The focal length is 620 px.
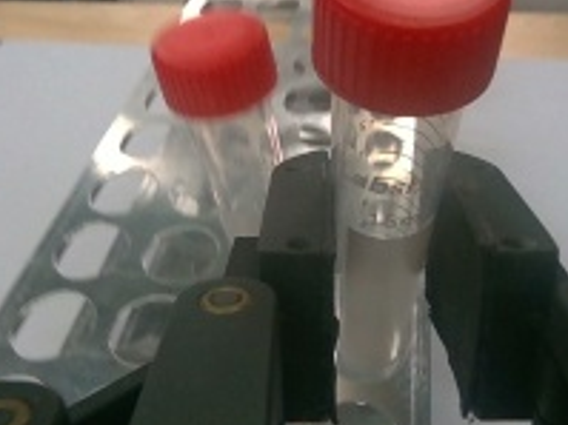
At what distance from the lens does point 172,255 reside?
0.532ft

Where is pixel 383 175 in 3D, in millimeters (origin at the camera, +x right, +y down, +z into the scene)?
(13, -5, 79)

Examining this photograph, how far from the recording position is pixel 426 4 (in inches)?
2.37

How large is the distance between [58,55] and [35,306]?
27.4cm

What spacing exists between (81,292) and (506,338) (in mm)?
111

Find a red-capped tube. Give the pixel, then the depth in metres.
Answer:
(389, 155), 0.076 metres

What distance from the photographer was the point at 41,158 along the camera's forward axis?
1.044 ft

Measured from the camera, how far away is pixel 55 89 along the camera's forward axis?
364 mm

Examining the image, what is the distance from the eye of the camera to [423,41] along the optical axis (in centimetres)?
6.0

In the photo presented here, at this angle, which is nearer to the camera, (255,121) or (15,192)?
(255,121)

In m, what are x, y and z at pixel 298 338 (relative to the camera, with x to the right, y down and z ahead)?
(0.002, 0.016, 0.079)

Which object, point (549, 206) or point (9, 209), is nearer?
point (549, 206)

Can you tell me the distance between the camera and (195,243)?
0.164m

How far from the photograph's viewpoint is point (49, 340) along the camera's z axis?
0.153m

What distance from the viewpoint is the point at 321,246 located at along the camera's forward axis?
78 millimetres

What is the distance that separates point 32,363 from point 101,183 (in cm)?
6.1

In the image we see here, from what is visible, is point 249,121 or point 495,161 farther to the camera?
point 495,161

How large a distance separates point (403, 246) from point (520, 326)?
0.021m
